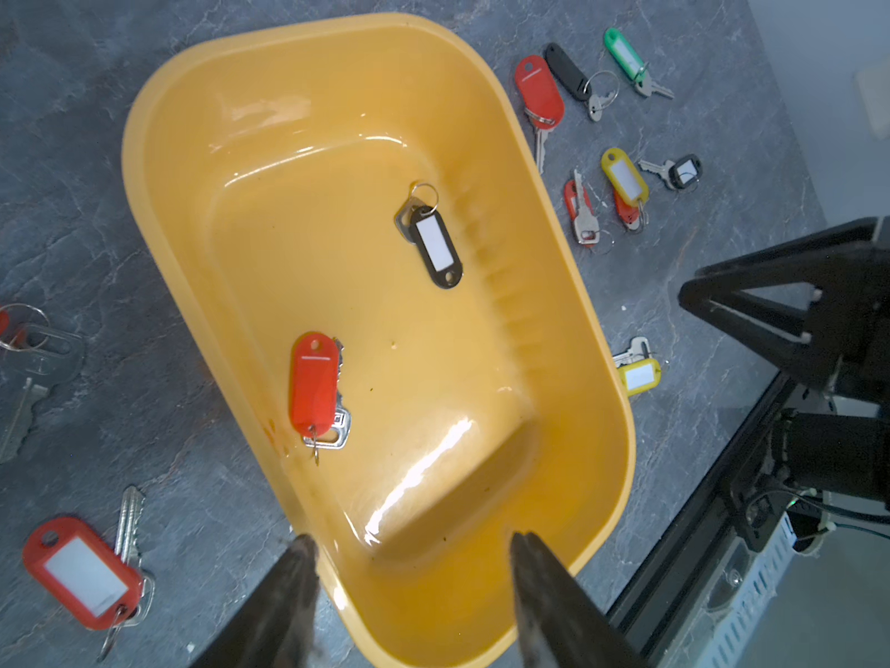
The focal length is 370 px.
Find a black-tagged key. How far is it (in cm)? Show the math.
Position in the image: (568, 73)
Opposite edges: (546, 48), (589, 97)
Span in the image = √((589 - 546)² + (97 - 48)²) = 65 px
True span ≈ 4.8 cm
Depth = focal length · true span / span in the image = 370 · 4.8 / 65 = 27.3 cm
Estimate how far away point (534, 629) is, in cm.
8.1
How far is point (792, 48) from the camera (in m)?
0.414
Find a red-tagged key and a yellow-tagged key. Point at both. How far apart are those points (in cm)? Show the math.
Red-tagged key: pixel (70, 561), depth ≈ 15.1 cm
Yellow-tagged key: pixel (616, 163), depth ≈ 29.7 cm
Difference in the image plane ≈ 36.8 cm
Depth difference = 29.7 - 15.1 = 14.6 cm
Distance = √(difference in the image plane² + depth difference²) = √(36.8² + 14.6²) = 39.6 cm
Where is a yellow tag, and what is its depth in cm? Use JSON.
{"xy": [638, 374], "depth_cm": 29.3}
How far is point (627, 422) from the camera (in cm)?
19.5
